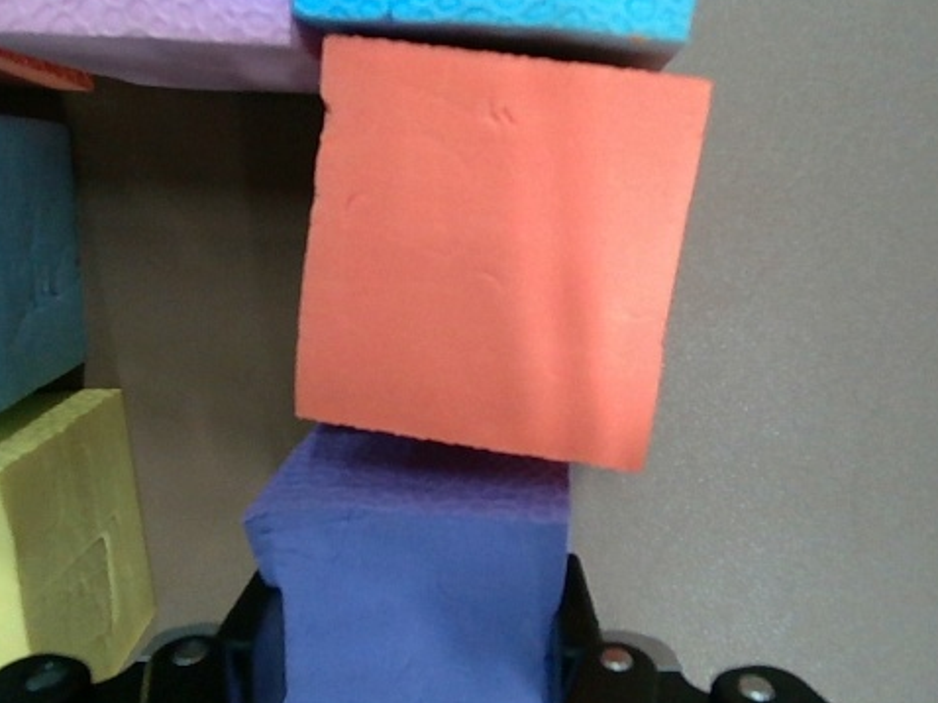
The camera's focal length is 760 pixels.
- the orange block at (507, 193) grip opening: 56 mm
